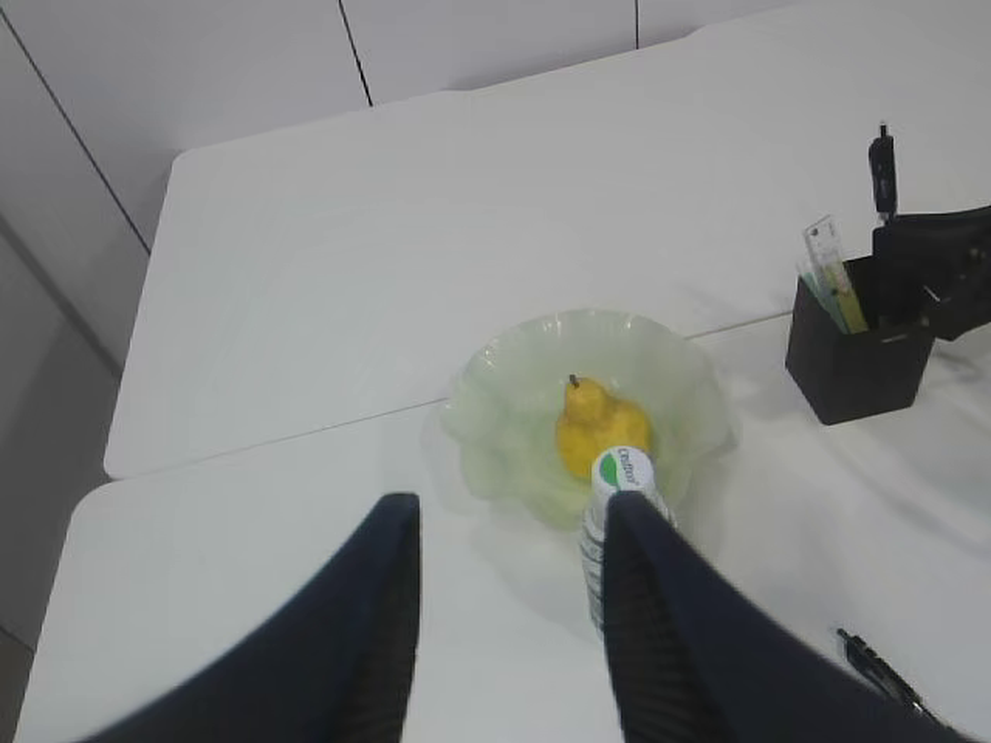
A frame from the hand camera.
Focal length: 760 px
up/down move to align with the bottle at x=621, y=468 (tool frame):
down: 13 cm
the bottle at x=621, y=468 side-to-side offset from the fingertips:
right: 6 cm
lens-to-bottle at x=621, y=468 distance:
39 cm
